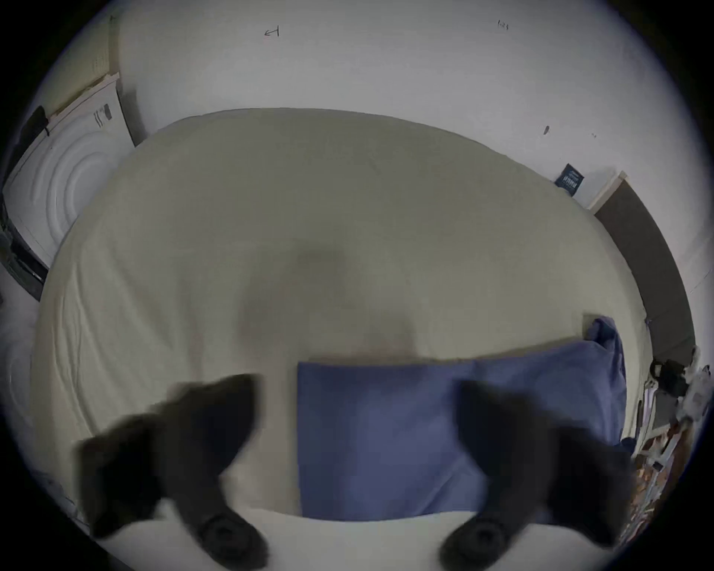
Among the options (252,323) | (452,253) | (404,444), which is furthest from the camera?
(452,253)

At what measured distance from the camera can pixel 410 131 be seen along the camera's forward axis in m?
0.428

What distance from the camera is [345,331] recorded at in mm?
163

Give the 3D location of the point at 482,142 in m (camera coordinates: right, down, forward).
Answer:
(0.440, -0.507, 0.545)

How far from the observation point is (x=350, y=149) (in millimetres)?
315

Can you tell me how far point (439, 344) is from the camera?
0.169m

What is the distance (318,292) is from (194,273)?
0.126 m

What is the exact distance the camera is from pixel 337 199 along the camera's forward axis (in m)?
0.238

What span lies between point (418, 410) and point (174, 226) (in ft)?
1.049

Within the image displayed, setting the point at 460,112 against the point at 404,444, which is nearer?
the point at 404,444

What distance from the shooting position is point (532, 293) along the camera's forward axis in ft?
0.717

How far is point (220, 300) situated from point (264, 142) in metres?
0.316

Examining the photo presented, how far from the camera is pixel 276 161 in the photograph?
0.270 meters

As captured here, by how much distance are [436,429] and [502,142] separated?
88.4 centimetres

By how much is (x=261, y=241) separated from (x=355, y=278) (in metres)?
0.100

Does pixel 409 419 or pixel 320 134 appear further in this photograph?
pixel 320 134

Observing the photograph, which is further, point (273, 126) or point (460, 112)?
point (460, 112)

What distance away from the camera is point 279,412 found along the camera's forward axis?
4.98 inches

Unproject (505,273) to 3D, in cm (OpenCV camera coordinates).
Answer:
(18.8, -1.7, 22.6)

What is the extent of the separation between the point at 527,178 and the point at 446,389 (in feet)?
2.242

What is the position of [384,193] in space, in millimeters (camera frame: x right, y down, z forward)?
(35, -123, 259)

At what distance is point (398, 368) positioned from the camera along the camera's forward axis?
6.08 inches

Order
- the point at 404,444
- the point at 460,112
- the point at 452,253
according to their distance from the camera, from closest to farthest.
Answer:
the point at 404,444
the point at 452,253
the point at 460,112
